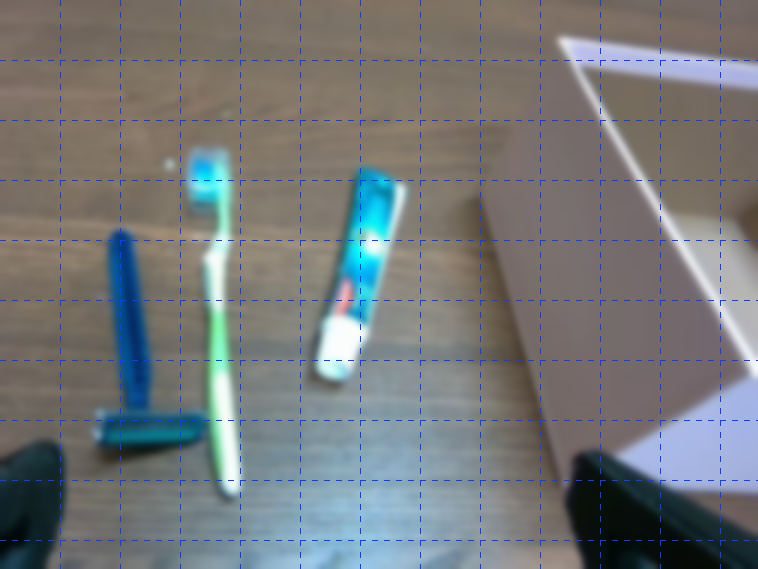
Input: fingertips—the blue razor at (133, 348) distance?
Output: The blue razor at (133, 348) lies roughly 5.8 inches from the fingertips.
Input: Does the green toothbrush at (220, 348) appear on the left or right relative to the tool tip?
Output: The lateral correction needed for the green toothbrush at (220, 348) is to the left.
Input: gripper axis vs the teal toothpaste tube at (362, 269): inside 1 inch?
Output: no
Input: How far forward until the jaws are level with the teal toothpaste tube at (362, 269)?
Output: Moving straight along its axis, the tool tip reaches the level of the teal toothpaste tube at (362, 269) after 6.2 inches.
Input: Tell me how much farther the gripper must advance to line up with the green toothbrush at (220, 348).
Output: In the pointing direction, the distance still to close between the jaws and the green toothbrush at (220, 348) is 4.8 inches.
